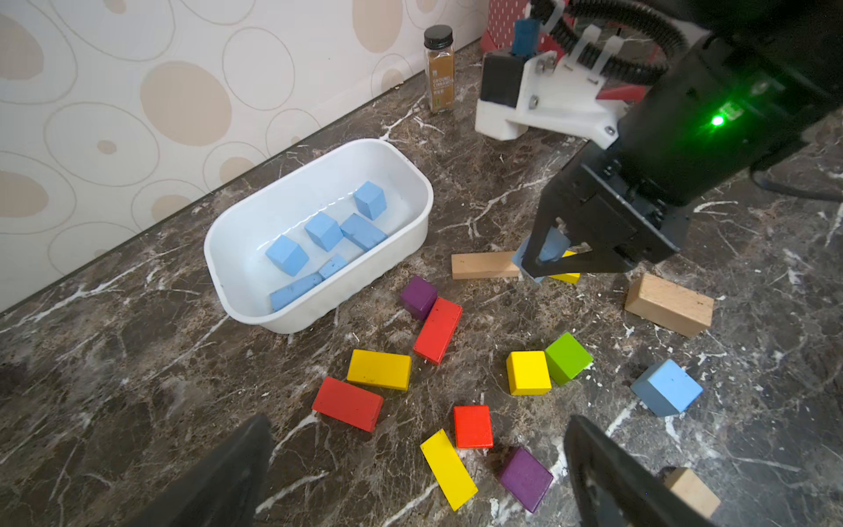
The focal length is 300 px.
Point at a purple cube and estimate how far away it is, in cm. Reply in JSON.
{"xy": [419, 296], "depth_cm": 30.9}
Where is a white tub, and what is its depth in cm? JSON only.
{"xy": [423, 182], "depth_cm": 33.7}
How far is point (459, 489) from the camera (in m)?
0.236
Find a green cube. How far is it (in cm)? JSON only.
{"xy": [568, 358], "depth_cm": 26.2}
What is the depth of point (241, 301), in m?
0.312
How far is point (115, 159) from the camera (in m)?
0.400
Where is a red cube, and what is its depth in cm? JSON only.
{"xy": [473, 426], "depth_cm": 24.3}
